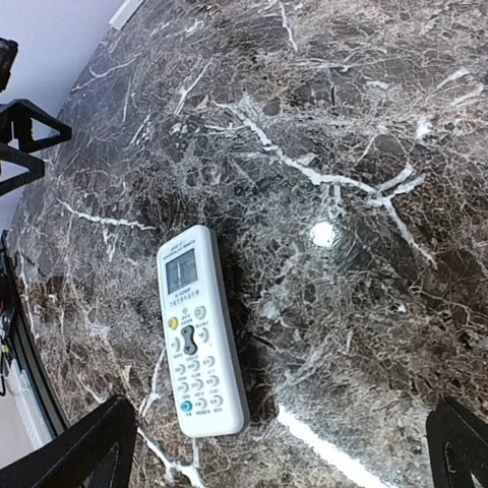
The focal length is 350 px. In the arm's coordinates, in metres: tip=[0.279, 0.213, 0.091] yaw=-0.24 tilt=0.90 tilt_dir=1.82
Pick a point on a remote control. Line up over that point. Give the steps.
Remote control: pixel (202, 356)
Spot straight below the gripper: (367, 392)
Error right in the picture ≈ -0.089 m
Error up in the picture ≈ 0.018 m
Picture right, in the arm's axes = (cos(yaw), sin(yaw)) = (cos(-0.24), sin(-0.24)) = (0.971, -0.238)
Picture up, in the arm's axes = (-sin(yaw), cos(yaw)) = (0.238, 0.971)
Move = error right × picture right + error up × picture up = -0.089 × (0.971, -0.238) + 0.018 × (0.238, 0.971) = (-0.082, 0.039) m
Target = tip + move = (0.279, 0.213) + (-0.082, 0.039) = (0.197, 0.252) m
Length of the move = √((-0.082)² + 0.039²) = 0.091 m
Lined up before the move (within 0.02 m)? 0.091 ≥ 0.02, so no
